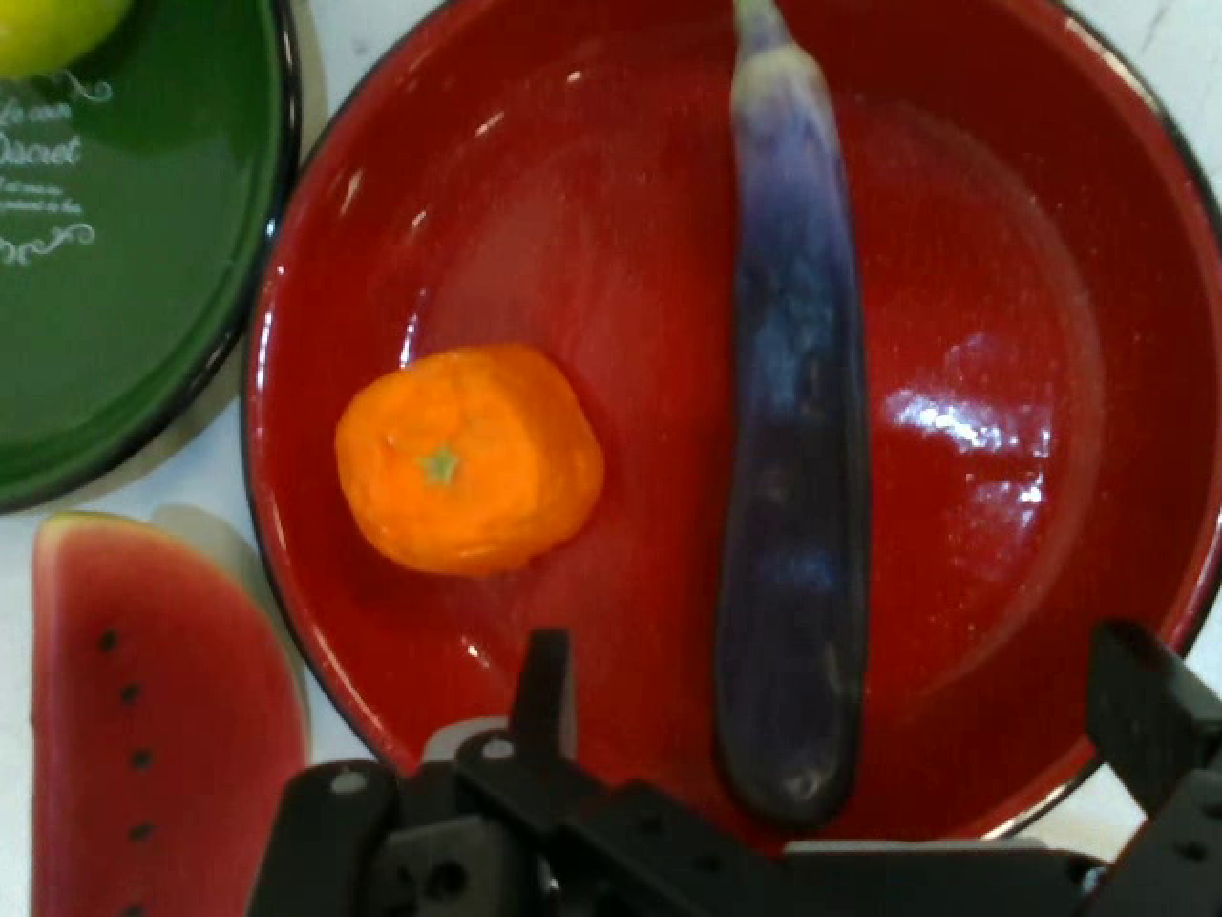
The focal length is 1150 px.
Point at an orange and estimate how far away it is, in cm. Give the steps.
Location: (468, 459)
Edge pixels: (354, 519), (583, 409)
Apparent size = √((583 − 354)² + (519 − 409)²) = 254 px
True size ≈ 6.6 cm
Depth = focal length × true size ÷ apparent size = 1150 × 6.6 ÷ 254 = 29.9 cm
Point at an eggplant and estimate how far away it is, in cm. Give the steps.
Location: (787, 478)
Edge pixels: (786, 823), (808, 56)
Apparent size = √((808 − 786)² + (823 − 56)²) = 767 px
True size ≈ 18.1 cm
Depth = focal length × true size ÷ apparent size = 1150 × 18.1 ÷ 767 = 27.1 cm
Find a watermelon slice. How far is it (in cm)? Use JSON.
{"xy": [155, 726], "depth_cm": 29.4}
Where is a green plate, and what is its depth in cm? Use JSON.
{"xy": [115, 289], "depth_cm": 35.2}
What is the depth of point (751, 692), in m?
0.278
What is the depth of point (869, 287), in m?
0.302
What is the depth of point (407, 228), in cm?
32.1
